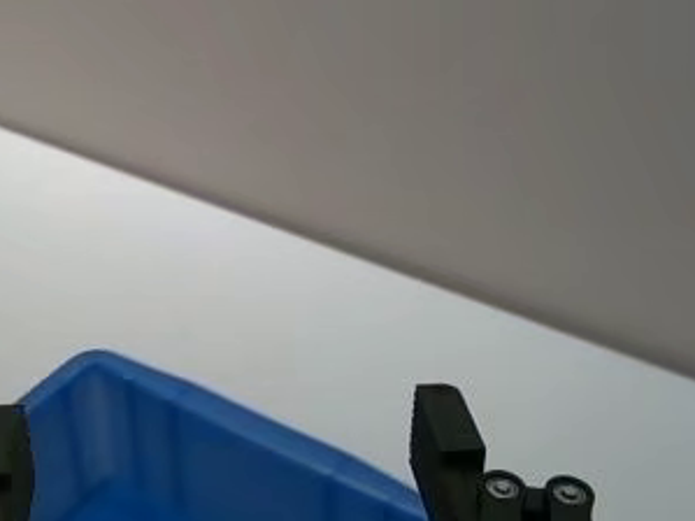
Question: Estimate the extra distance from the camera to the spot at x=152, y=108 compared with the spot at x=491, y=464. Round it. Tell me briefly.
Answer: By about 8 inches.

Question: Say the depth of the spot at x=263, y=317. Round it. Answer in a sentence.
Answer: I'd estimate 21 inches.

Question: How far away does the spot at x=91, y=501 sit from the point where this was shot? Round it. Tell me briefly.
Answer: Close to 16 inches.

